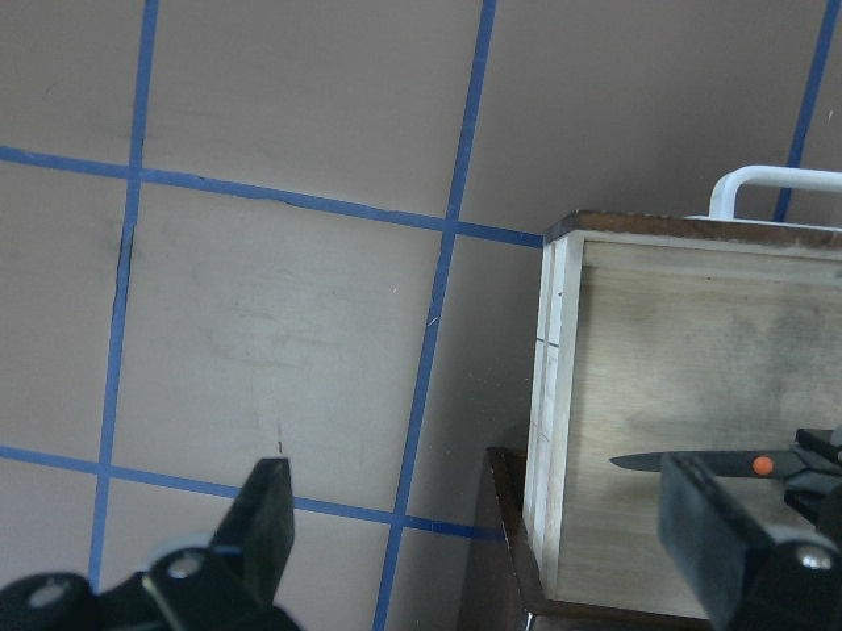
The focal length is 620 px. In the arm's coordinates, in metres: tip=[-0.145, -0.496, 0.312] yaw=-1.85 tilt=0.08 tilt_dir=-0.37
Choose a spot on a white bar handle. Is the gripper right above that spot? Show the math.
White bar handle: at (765, 176)
Going straight down, the gripper lands at: (453, 311)
Offset right in the picture ≈ 0.179 m
Offset up in the picture ≈ 0.088 m
Picture right, in the arm's axes = (cos(yaw), sin(yaw)) = (cos(-1.85), sin(-1.85)) = (-0.276, -0.961)
Picture up, in the arm's axes = (-sin(yaw), cos(yaw)) = (0.961, -0.276)
Move = offset right · picture right + offset up · picture up = 0.179 · (-0.276, -0.961) + 0.088 · (0.961, -0.276) = (0.035, -0.196) m
New position = tip + move = (-0.145, -0.496) + (0.035, -0.196) = (-0.110, -0.692) m
Distance to move = √(0.035² + (-0.196)²) = 0.199 m
Lined up (within 0.02 m)? 0.199 ≥ 0.02, so no
